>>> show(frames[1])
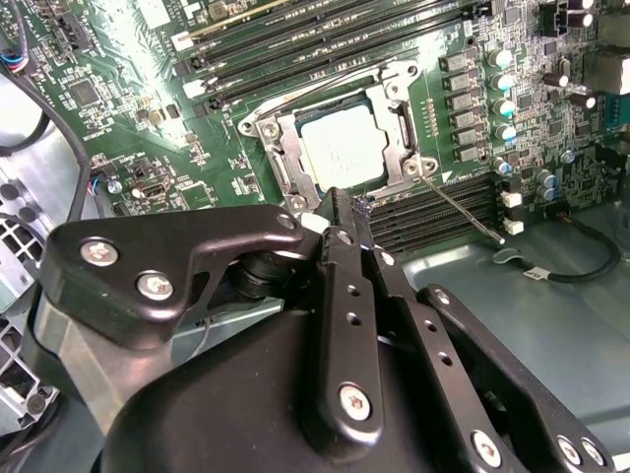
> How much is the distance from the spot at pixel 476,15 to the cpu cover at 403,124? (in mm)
~63 mm
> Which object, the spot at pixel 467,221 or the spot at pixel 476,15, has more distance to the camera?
It's the spot at pixel 467,221.
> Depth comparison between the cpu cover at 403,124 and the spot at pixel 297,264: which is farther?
The cpu cover at 403,124 lies farther out.
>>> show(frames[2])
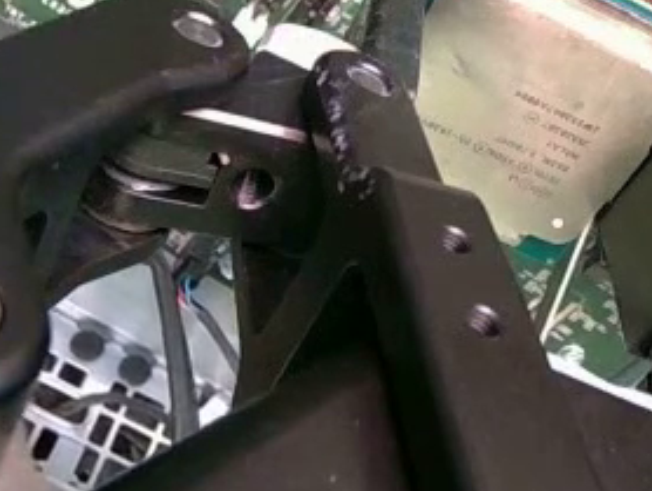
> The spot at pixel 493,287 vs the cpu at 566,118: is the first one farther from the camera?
no
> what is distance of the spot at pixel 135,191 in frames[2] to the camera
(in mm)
It's roughly 106 mm from the lens.
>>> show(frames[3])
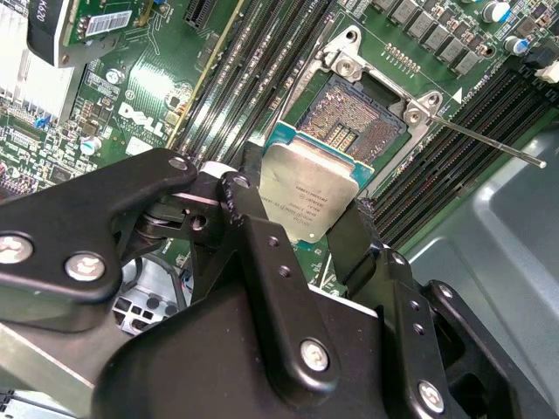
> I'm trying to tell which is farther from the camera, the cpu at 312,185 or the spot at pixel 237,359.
My answer is the cpu at 312,185.
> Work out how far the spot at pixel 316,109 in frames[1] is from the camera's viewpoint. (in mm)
The depth is 209 mm.
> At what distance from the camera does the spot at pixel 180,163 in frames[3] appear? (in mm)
The depth is 106 mm.
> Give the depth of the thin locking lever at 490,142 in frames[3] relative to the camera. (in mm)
About 142 mm.
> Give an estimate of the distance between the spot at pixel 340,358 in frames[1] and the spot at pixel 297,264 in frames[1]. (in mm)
About 44 mm, straight-line.
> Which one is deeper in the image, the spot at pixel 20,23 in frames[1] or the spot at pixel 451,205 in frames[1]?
Looks like the spot at pixel 451,205 in frames[1].
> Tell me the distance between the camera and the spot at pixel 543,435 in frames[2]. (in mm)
Close to 70 mm.
